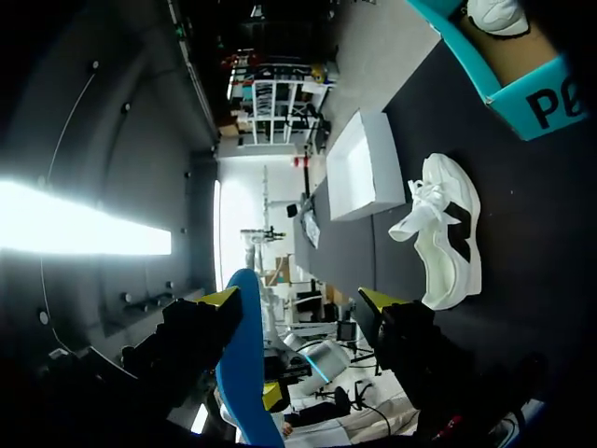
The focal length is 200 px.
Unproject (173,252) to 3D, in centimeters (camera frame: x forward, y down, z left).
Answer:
(363.0, 70.1, 274.5)

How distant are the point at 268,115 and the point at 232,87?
124.0 cm

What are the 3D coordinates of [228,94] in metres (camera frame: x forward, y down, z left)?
(3.831, -3.013, 1.736)

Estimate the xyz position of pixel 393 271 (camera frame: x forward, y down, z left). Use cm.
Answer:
(54.1, 15.5, -28.2)

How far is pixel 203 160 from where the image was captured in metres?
4.72

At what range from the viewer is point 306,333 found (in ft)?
6.60

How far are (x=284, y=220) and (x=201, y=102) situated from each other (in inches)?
134.96

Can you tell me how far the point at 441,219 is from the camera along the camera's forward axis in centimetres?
25.8

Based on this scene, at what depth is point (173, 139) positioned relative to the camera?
3401 mm

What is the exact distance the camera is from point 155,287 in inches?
105.73

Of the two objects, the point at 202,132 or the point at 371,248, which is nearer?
the point at 371,248

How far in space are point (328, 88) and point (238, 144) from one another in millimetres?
2868

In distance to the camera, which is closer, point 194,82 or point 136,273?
point 136,273

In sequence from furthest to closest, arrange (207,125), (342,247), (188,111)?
(207,125) > (188,111) > (342,247)

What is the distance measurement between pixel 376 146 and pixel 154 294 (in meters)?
3.81

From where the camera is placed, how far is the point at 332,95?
3.03 metres

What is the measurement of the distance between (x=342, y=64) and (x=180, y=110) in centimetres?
322.8

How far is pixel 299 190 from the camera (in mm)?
5134

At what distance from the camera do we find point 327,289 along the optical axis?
3.04 metres

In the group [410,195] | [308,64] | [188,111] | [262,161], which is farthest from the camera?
[262,161]

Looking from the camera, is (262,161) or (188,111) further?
(262,161)

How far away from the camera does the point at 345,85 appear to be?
2.43m

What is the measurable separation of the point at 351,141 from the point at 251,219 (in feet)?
14.30
